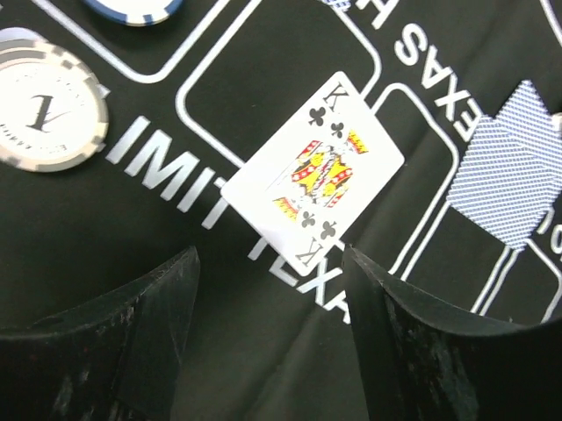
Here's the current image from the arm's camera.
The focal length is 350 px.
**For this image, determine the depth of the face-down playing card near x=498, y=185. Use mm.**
That's 229mm.

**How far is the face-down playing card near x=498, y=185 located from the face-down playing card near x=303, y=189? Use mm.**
~146mm

